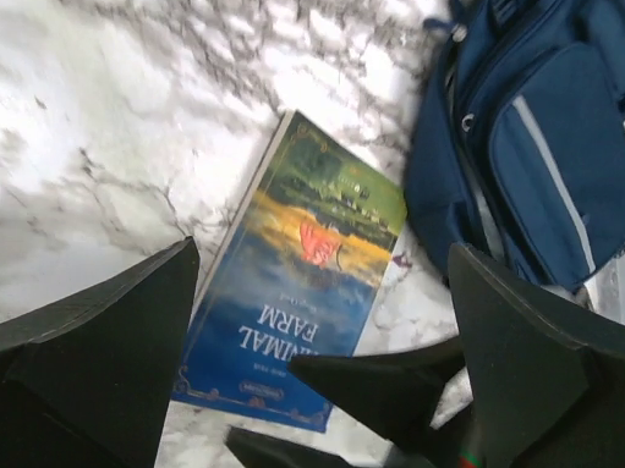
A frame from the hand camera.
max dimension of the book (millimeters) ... 207
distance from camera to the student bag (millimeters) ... 435
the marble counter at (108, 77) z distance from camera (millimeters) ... 281
